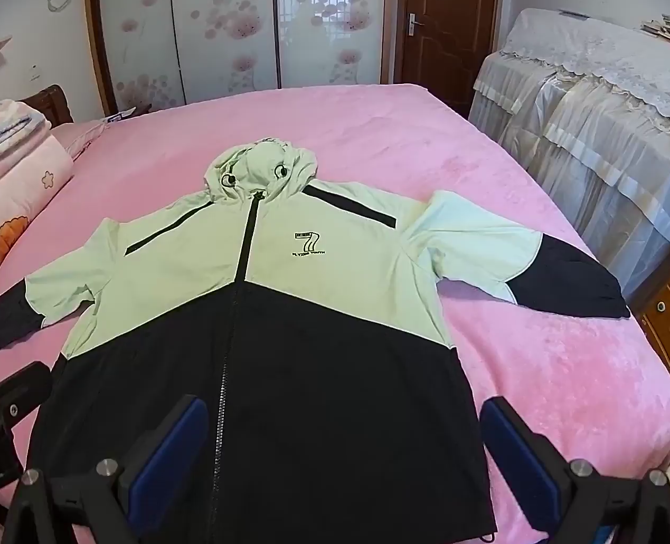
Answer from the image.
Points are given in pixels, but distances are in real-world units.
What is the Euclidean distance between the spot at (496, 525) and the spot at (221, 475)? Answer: 27 cm
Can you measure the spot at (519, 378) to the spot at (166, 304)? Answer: 47 cm
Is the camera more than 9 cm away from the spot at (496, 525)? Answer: yes
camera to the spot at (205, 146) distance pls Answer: 87 cm
